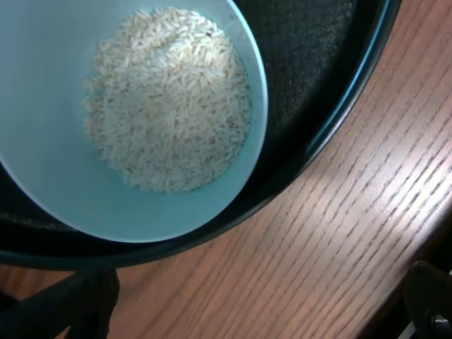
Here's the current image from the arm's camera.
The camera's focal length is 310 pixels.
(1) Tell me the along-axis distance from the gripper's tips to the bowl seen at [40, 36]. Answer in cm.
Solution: 7.6
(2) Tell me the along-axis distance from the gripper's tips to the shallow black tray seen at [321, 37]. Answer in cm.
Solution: 9.7
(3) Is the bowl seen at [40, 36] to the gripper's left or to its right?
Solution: left
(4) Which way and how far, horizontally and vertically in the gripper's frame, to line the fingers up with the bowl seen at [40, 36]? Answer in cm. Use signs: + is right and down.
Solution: [-9.9, -6.6]
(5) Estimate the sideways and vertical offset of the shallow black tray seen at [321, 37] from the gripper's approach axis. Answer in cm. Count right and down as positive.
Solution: [3.0, -6.5]
